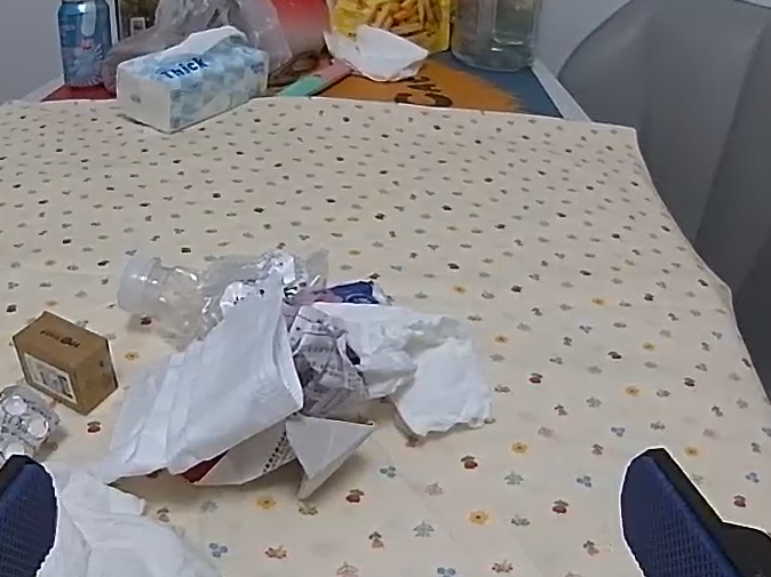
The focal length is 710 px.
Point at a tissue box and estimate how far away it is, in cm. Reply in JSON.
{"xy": [193, 77], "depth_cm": 66.1}
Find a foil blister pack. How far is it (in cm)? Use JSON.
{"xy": [7, 425], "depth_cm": 28.3}
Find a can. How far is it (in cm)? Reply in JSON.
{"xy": [85, 40], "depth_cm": 78.7}
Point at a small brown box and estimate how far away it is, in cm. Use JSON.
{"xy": [64, 360], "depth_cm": 31.5}
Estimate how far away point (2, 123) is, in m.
0.703
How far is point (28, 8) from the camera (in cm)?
118.2
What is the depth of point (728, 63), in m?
0.824
